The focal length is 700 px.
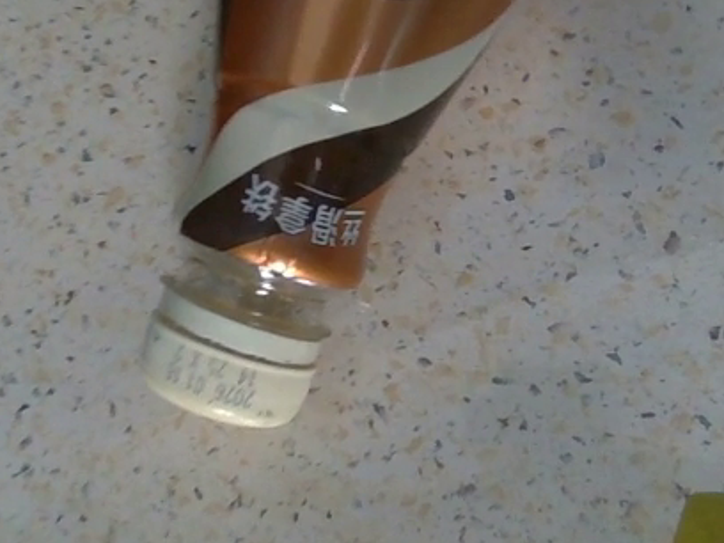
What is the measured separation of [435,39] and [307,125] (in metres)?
0.03

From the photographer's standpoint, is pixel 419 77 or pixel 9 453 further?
pixel 9 453

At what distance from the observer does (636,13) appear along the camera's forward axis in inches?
5.65

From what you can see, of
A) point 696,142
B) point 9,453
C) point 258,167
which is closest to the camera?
point 258,167

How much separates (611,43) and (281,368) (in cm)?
9.3

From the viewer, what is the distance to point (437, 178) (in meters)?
0.15

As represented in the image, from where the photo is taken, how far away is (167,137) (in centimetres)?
16.3

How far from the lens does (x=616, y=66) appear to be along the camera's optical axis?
0.14 m

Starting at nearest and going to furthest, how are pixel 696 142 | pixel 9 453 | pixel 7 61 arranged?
pixel 696 142
pixel 9 453
pixel 7 61

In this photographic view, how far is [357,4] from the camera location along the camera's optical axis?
0.351 ft

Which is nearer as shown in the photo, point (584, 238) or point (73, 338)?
point (584, 238)

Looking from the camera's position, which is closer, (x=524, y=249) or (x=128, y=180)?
(x=524, y=249)

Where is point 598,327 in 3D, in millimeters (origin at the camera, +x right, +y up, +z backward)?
(44, -11, -134)

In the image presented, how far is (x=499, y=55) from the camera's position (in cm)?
14.8

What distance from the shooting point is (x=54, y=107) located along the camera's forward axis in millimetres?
172

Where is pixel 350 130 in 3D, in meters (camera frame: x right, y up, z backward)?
(-0.002, 0.023, -0.113)

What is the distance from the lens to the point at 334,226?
4.62 inches

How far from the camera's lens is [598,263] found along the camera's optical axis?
136 millimetres

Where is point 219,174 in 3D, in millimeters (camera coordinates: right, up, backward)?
(-24, 16, -116)

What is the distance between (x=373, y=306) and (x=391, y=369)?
0.045 feet

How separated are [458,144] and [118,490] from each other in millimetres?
105

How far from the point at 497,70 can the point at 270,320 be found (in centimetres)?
7.3

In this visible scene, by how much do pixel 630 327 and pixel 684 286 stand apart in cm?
1.2
